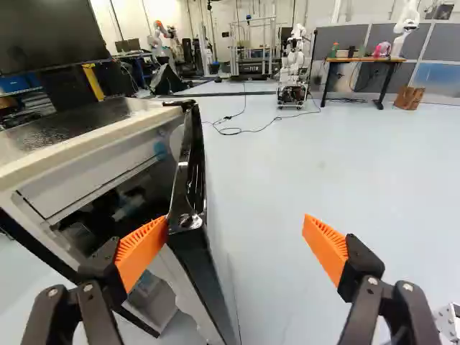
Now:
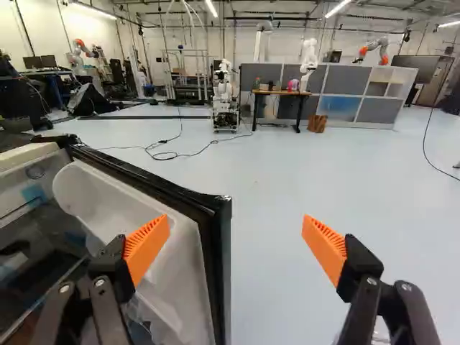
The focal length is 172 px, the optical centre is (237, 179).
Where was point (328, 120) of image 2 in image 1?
[426, 94]
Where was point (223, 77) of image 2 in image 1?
[296, 46]
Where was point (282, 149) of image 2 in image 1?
[358, 128]
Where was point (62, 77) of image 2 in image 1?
[145, 59]
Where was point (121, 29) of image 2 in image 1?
[192, 6]
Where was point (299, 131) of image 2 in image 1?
[382, 107]
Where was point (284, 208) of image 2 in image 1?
[357, 193]
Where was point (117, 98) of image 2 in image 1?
[187, 77]
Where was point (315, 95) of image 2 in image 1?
[410, 61]
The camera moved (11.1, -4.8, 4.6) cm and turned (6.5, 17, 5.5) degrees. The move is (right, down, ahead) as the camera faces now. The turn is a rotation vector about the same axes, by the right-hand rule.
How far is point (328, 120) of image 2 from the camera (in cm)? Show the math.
Same point in image 1: (426, 94)
Lens distortion: too large to triangulate
Depth ≈ 375.9 cm
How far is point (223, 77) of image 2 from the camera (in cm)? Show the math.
Same point in image 1: (296, 46)
Lens distortion: small
Corrected for the turn = (296, 46) rotated by (-6.5, -17, -5.5) degrees = (230, 77)
Parallax in x = 230 - 223 = 7 px, too small to triangulate
Depth ≈ 268.0 cm
